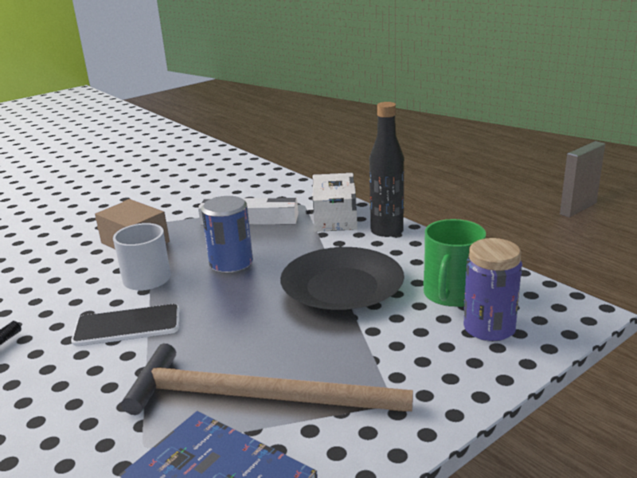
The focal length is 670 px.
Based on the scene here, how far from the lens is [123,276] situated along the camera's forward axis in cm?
107.3

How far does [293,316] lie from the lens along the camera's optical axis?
982 mm

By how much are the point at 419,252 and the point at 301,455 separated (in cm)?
48.8

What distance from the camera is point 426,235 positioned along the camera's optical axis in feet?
3.190

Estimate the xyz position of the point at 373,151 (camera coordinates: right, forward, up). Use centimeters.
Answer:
(9.4, 114.2, 14.8)

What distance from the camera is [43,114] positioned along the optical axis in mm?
2026

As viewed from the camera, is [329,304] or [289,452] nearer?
[289,452]

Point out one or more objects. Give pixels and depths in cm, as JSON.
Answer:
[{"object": "hammer", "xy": [255, 387], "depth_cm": 81.3}, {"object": "box", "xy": [334, 202], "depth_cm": 119.9}, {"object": "mug", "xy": [448, 260], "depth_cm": 93.5}, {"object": "bottle", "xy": [386, 176], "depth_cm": 114.0}]

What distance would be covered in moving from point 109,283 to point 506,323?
62.5 centimetres

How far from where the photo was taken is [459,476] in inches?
70.97

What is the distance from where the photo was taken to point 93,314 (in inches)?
39.38

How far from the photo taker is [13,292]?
3.562ft

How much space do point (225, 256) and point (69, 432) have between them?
0.385 m

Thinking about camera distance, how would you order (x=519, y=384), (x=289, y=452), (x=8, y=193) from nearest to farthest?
(x=289, y=452), (x=519, y=384), (x=8, y=193)

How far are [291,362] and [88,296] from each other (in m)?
0.378

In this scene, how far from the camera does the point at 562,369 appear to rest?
846mm

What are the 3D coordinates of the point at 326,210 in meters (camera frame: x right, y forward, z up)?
(0.015, 1.206, 0.051)

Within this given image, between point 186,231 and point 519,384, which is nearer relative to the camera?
point 519,384
